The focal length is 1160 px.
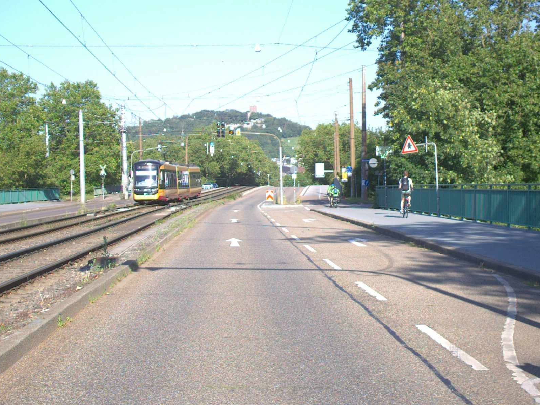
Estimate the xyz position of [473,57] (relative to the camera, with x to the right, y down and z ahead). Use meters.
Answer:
(12.22, -8.68, 69.74)

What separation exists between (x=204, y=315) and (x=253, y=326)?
109 centimetres

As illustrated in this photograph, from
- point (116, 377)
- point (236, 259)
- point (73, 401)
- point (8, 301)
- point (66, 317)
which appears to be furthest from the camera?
point (236, 259)

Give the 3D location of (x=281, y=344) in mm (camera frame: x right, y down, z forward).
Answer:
(112, 1368, 11201)

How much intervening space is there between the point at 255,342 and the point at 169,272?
9.26m

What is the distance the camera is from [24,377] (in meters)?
9.26

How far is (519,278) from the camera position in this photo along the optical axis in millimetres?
20157

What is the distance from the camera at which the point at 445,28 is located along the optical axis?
6857 cm

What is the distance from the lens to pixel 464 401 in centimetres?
834

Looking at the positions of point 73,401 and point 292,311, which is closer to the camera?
point 73,401

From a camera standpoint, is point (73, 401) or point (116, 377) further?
point (116, 377)

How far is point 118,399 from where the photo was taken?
831 centimetres

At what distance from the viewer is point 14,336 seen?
11.1 m

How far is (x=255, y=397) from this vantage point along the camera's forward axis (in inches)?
332

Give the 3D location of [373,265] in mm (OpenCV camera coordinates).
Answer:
(2075, 1246, 23223)

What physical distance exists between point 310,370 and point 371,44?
68.6 metres

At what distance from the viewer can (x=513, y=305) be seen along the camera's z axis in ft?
50.0

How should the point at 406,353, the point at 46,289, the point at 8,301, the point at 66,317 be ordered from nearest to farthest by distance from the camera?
the point at 406,353
the point at 66,317
the point at 8,301
the point at 46,289

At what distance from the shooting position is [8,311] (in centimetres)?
1434

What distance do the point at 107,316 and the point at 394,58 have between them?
6751 cm

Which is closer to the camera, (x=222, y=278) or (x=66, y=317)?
(x=66, y=317)

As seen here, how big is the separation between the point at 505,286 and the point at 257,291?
425cm

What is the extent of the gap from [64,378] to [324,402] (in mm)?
2172
